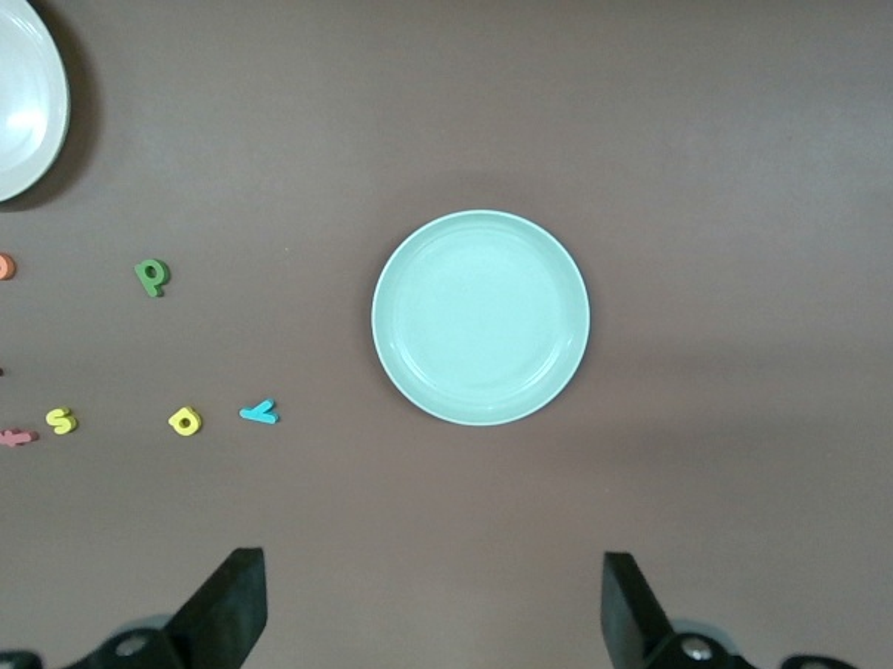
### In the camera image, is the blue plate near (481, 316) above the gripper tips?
Yes.

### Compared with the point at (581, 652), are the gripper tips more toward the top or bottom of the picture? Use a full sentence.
The gripper tips are closer to the top edge than the point at (581, 652).

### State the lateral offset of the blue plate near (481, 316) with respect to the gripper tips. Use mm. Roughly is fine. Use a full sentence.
The off-center distance of the blue plate from the gripper centerline is 19 mm right.

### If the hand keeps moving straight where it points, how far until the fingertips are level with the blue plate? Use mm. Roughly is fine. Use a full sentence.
In the pointing direction, the distance still to close between the jaws and the blue plate is 389 mm.

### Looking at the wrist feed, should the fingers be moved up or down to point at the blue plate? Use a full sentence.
Pointing the TCP at the blue plate means moving it in the image up.

